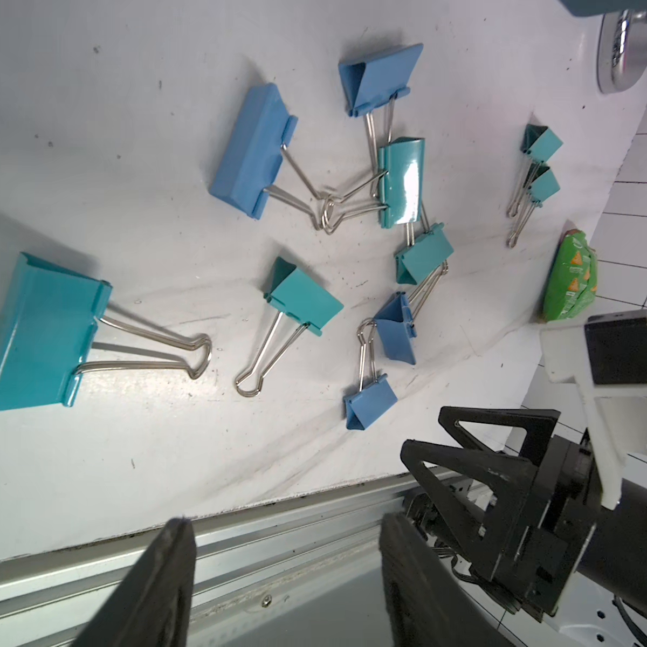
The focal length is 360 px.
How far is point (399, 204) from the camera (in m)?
0.25
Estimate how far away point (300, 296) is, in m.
0.22
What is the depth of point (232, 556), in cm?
27.6
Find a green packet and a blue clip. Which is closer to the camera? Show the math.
Green packet: at (573, 275), depth ≈ 51.4 cm
Blue clip: at (376, 77), depth ≈ 20.1 cm
Comparison: 20.1 < 51.4
Closer to the camera: blue clip
